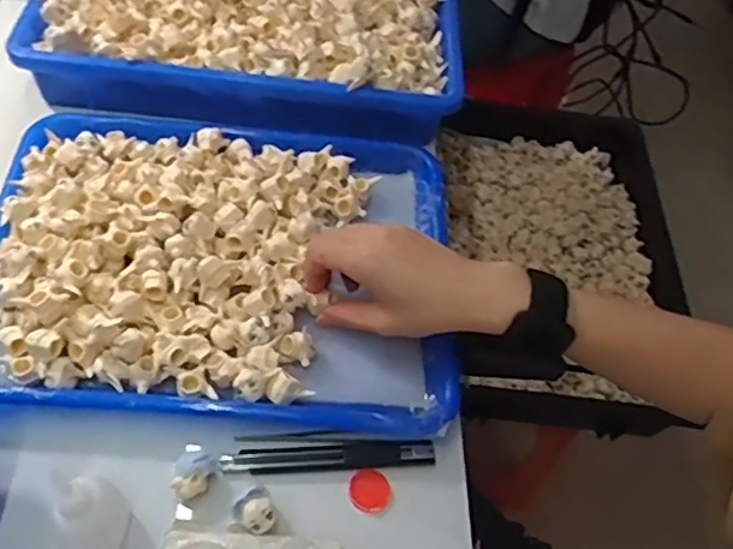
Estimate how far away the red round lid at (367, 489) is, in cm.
41.6
